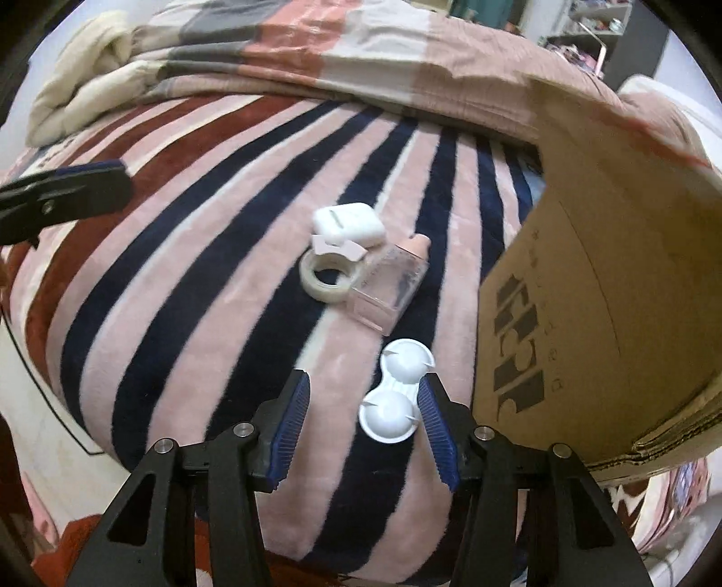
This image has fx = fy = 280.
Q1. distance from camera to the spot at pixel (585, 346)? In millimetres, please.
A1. 74

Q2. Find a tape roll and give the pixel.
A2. (327, 278)

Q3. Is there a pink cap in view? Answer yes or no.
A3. Yes

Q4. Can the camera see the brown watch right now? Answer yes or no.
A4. No

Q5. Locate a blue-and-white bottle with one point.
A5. Blue-and-white bottle not visible

